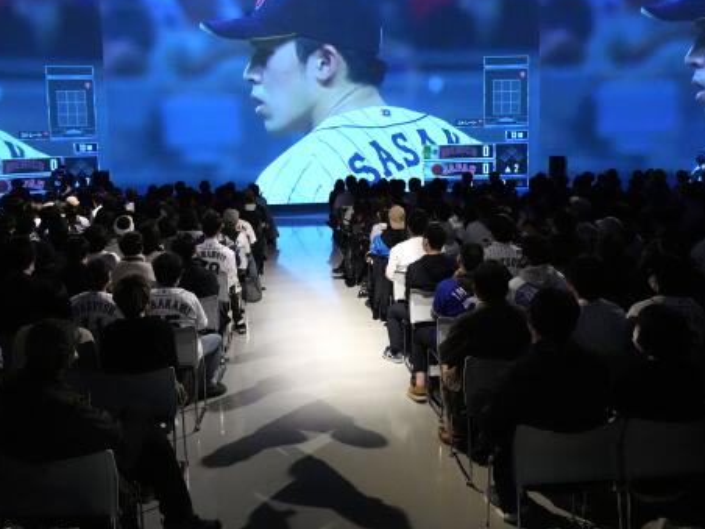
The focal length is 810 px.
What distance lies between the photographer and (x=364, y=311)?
904 centimetres

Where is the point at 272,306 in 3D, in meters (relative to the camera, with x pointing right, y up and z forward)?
(-0.94, -0.49, 9.35)

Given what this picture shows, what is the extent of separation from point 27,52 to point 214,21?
3769 mm

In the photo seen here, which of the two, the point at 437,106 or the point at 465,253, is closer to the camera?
the point at 465,253

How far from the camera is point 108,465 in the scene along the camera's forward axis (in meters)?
2.88

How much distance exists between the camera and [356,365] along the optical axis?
22.7 ft

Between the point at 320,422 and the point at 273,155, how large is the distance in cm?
1168

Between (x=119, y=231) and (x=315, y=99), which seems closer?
(x=119, y=231)

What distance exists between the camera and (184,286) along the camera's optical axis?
6236 mm

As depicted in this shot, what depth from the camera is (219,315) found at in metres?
6.33

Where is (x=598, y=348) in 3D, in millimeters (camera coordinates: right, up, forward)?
(1358, -465, 4594)

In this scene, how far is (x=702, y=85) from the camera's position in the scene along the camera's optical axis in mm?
16015

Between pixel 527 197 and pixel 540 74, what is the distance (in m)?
7.15

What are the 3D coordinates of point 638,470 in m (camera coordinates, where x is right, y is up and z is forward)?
(1.11, -0.80, 3.24)

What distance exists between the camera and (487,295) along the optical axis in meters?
4.52

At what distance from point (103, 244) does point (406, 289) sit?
2.50 meters

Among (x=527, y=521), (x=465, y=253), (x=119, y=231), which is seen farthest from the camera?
(x=119, y=231)

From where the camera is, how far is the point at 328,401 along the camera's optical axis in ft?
19.6

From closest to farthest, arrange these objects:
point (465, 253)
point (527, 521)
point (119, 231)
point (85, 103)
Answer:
point (527, 521)
point (465, 253)
point (119, 231)
point (85, 103)

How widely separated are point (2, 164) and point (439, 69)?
8.95 m

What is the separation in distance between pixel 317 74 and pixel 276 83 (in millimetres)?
854

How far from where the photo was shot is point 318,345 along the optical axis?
24.9 feet

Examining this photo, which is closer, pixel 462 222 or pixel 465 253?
pixel 465 253
